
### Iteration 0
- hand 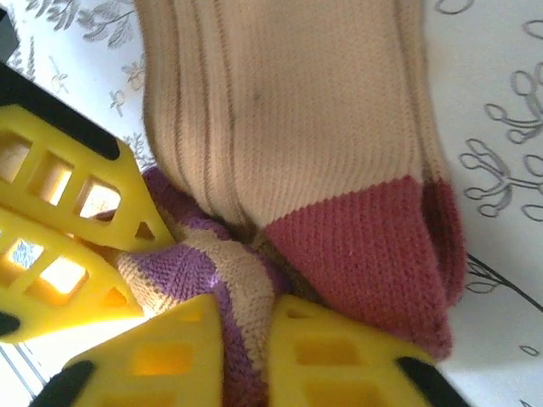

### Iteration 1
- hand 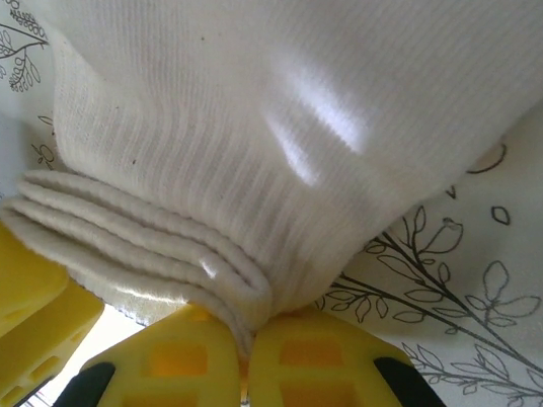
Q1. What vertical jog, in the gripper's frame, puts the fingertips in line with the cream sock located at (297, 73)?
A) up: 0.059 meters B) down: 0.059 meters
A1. A)

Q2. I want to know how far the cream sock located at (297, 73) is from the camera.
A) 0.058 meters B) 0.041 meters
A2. A)

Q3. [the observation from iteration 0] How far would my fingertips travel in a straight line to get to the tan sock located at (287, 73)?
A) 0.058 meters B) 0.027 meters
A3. A)

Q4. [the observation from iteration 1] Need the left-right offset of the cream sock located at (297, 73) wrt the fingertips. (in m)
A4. right: 0.007 meters

